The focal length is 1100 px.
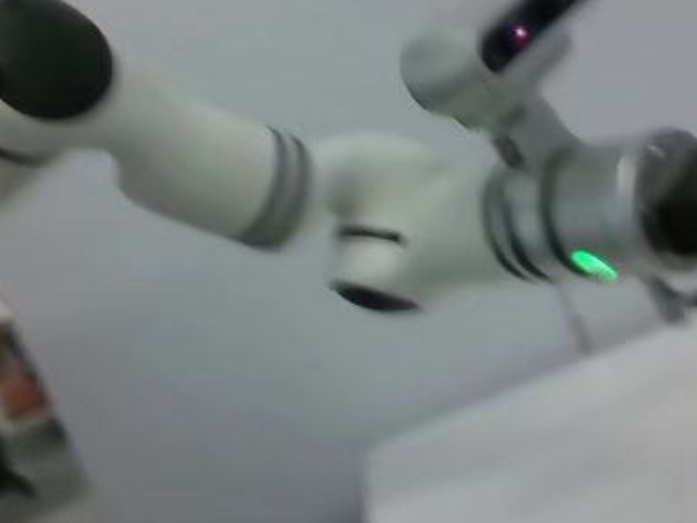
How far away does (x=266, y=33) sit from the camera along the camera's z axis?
2.667 feet

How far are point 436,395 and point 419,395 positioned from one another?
0.013 m

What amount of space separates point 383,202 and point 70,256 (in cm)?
39.5

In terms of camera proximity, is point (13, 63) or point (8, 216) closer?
point (13, 63)

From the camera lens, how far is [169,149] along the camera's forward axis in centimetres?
46.3

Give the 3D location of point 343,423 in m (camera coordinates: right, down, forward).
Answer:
(-0.004, 0.124, 0.858)

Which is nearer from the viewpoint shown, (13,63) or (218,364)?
(13,63)

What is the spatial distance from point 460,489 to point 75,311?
33.1 centimetres

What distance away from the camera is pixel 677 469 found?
1.948 feet

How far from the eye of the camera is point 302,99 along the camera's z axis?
32.28 inches

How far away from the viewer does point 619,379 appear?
2.484 feet

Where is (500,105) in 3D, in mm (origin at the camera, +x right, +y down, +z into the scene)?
(61, -63, 442)

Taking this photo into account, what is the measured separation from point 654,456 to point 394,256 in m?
0.213

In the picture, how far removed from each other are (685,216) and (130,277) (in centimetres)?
51.9

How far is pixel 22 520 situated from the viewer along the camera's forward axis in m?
3.812

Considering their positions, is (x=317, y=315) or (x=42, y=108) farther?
(x=317, y=315)

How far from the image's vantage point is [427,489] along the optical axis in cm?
71.0

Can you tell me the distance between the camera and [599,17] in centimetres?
81.8

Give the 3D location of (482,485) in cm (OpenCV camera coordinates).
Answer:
(8.1, 13.5, 67.9)

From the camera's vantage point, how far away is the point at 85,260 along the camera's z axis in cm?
83.7

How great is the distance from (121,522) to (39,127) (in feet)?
1.672

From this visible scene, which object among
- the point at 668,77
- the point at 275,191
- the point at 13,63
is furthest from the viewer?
the point at 668,77

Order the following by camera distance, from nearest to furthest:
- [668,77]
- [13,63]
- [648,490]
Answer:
[13,63]
[648,490]
[668,77]
